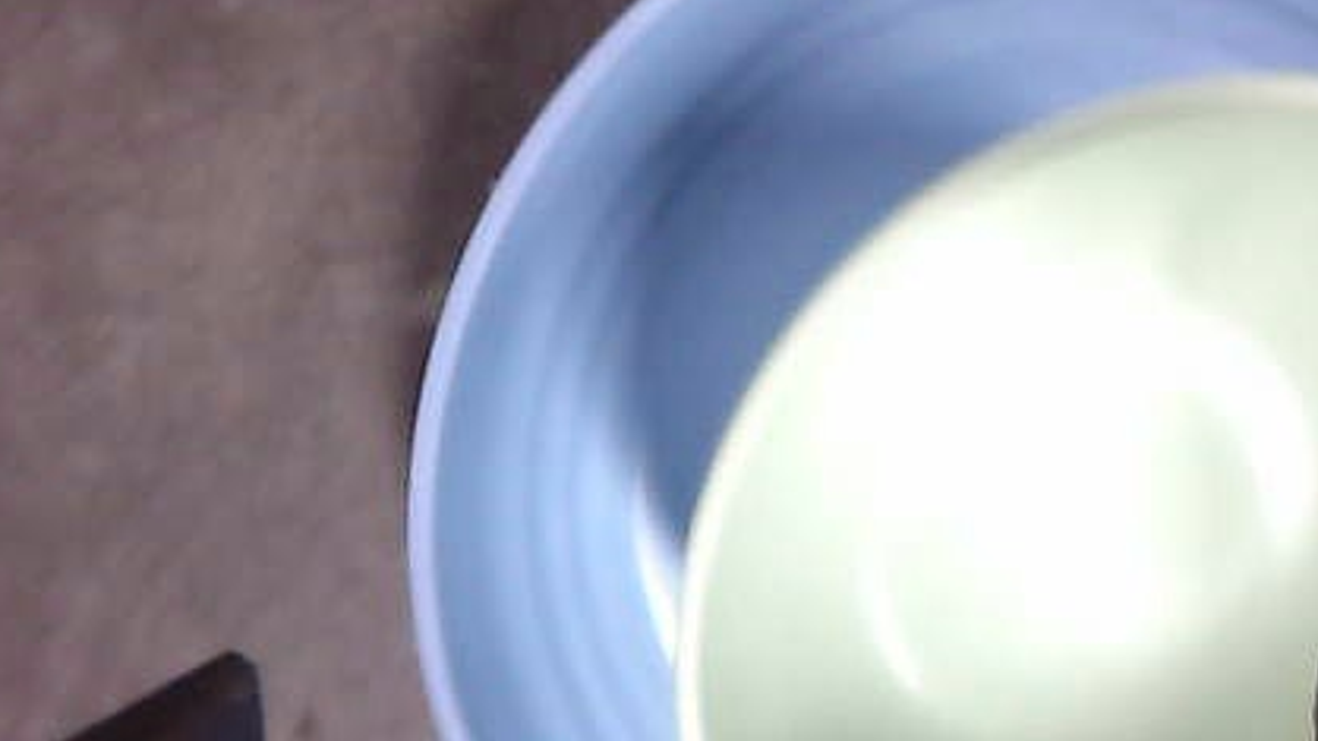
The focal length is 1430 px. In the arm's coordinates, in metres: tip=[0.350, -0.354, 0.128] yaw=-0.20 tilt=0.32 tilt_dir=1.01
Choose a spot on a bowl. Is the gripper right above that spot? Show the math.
Bowl: pixel (1202, 594)
Where the gripper would land: (757, 564)
Error right in the image ≈ 0.073 m
Error up in the image ≈ -0.016 m
Image right, in the arm's axes = (cos(yaw), sin(yaw)) = (cos(-0.20), sin(-0.20)) = (0.980, -0.199)
Image up, in the arm's axes = (-sin(yaw), cos(yaw)) = (0.199, 0.980)
Move = error right × image right + error up × image up = 0.073 × (0.980, -0.199) + (-0.016) × (0.199, 0.980) = (0.068, -0.030) m
Goal = tip + move = (0.350, -0.354) + (0.068, -0.030) = (0.418, -0.384) m
Distance to move = √(0.068² + (-0.030)²) = 0.074 m
Lined up (within 0.02 m)? 0.074 ≥ 0.02, so no
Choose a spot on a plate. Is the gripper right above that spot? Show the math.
Plate: pixel (584, 405)
Where the gripper would land: (757, 564)
Error right in the image ≈ -0.022 m
Error up in the image ≈ 0.016 m
Image right, in the arm's axes = (cos(yaw), sin(yaw)) = (cos(-0.20), sin(-0.20)) = (0.980, -0.199)
Image up, in the arm's axes = (-sin(yaw), cos(yaw)) = (0.199, 0.980)
Move = error right × image right + error up × image up = -0.022 × (0.980, -0.199) + 0.016 × (0.199, 0.980) = (-0.018, 0.020) m
Goal = tip + move = (0.350, -0.354) + (-0.018, 0.020) = (0.332, -0.334) m
Distance to move = √((-0.018)² + 0.020²) = 0.027 m
Lined up (within 0.02 m)? 0.027 ≥ 0.02, so no
